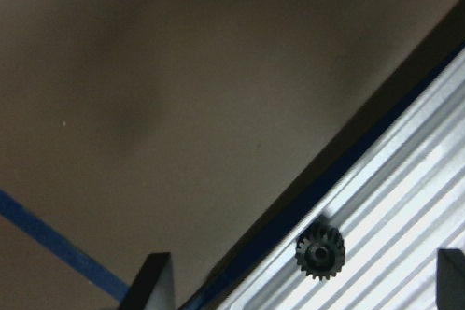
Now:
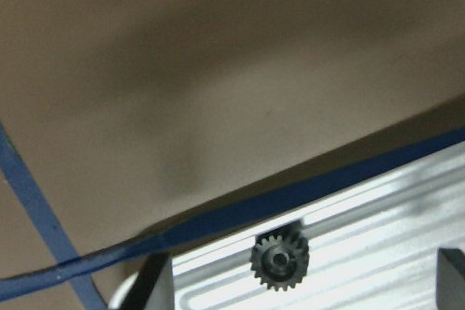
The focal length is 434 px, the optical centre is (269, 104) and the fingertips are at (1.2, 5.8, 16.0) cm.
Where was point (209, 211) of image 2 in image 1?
[252, 239]
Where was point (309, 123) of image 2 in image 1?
[294, 139]
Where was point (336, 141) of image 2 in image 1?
[322, 142]
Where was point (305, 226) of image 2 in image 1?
[330, 217]
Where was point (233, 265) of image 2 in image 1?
[290, 273]
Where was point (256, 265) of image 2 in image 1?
[303, 266]
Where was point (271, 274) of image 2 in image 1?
[318, 267]
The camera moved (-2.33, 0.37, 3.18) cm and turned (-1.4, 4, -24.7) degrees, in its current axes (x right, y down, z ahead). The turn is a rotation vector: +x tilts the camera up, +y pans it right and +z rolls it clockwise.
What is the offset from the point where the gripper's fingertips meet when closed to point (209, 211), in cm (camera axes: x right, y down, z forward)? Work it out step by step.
In image 1: (252, 239)
Lens distortion: small
Without the rotation = (252, 239) rotated by (1.4, -4, 24.7) degrees = (170, 203)
Shift in x = 170 - 209 = -39 px
Pixels from centre = 170 - 269 = -99 px
Depth = (focal length * move right - pixels from centre * move ahead) / shift = (434 * (-2.33) - (-99) * 3.18) / (-39) = (-1011.22 - (-314.82)) / (-39) = -696.4 / (-39) = 17.9 cm
Right of the camera = (x - centre x) * depth / focal length = (209 - 269) * 17.9 / 434 = -2.5 cm
Down from the camera = (y - centre y) * depth / focal length = (211 - 104) * 17.9 / 434 = 4.4 cm
From the fingertips = (right, down, depth) - fingertips = (-2.5, 4.4, 17.9) - (1.2, 5.8, 16.0) = (-3.7, -1.4, 1.9) cm
If I closed now, would that point be between the fingertips? no
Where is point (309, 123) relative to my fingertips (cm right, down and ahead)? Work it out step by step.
In image 1: (294, 139)
Lens distortion: small
Without the rotation = (294, 139) rotated by (1.4, -4, 24.7) degrees = (250, 129)
Shift in x = 250 - 309 = -59 px
Pixels from centre = 250 - 269 = -19 px
Depth = (focal length * move right - pixels from centre * move ahead) / shift = (434 * (-2.33) - (-19) * 3.18) / (-59) = (-1011.22 - (-60.42)) / (-59) = -950.8 / (-59) = 16.1 cm
Right of the camera = (x - centre x) * depth / focal length = (309 - 269) * 16.1 / 434 = 1.5 cm
Down from the camera = (y - centre y) * depth / focal length = (123 - 104) * 16.1 / 434 = 0.7 cm
From the fingertips = (right, down, depth) - fingertips = (1.5, 0.7, 16.1) - (1.2, 5.8, 16.0) = (0.3, -5.1, 0.1) cm
If I closed now, would that point be between the fingertips? no
